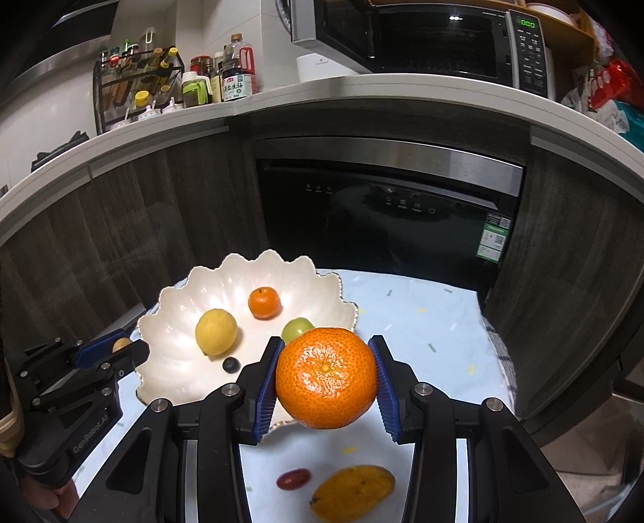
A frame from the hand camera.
[request] camera-to-point (x=183, y=247) minus camera-to-built-in black dishwasher at (x=386, y=209)?
[reply] 8.6 cm.
[request] I want to know how far the pale blue cloth at (x=423, y=322) is from the camera.
[reply] 32.9 cm.
[request] Would point (x=252, y=268) be more than 30 cm from the camera in this shot?
[reply] Yes.
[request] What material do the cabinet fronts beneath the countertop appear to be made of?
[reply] The cabinet fronts appear to be made of dark wood or a wood-grain laminate.
[request] How far is point (x=276, y=373) from me, looking through this camera?
[reply] 9.3 cm.
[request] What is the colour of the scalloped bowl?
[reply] Creamy white
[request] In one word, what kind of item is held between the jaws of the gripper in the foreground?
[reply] Mandarin
